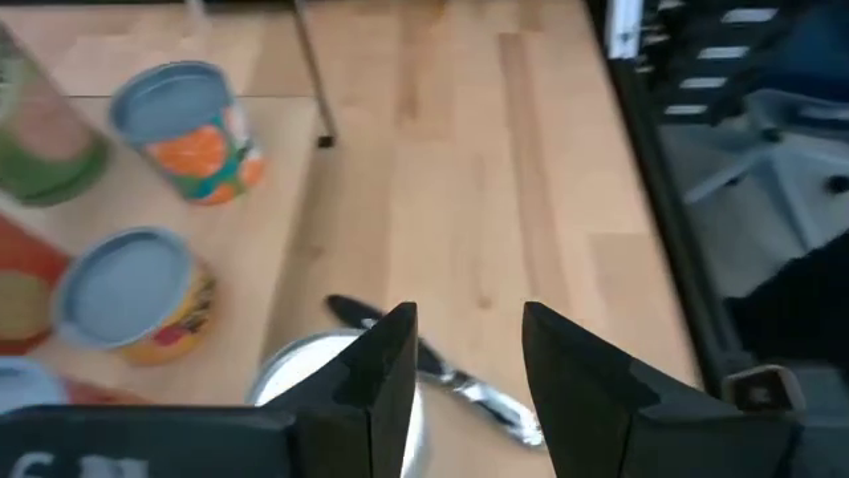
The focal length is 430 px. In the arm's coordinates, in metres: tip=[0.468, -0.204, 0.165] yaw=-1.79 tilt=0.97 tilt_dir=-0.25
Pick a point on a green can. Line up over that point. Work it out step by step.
Green can: at (55, 150)
Where the gripper would land: (439, 443)
Error right in the picture ≈ -0.234 m
Error up in the picture ≈ 0.148 m
Picture right, in the arm's axes = (cos(yaw), sin(yaw)) = (cos(-1.79), sin(-1.79)) = (-0.217, -0.976)
Picture up, in the arm's axes = (-sin(yaw), cos(yaw)) = (0.976, -0.217)
Move = error right × picture right + error up × picture up = -0.234 × (-0.217, -0.976) + 0.148 × (0.976, -0.217) = (0.195, 0.196) m
Target = tip + move = (0.468, -0.204) + (0.195, 0.196) = (0.663, -0.008) m
Length of the move = √(0.195² + 0.196²) = 0.276 m
Lined up before the move (within 0.02 m)? 0.276 ≥ 0.02, so no
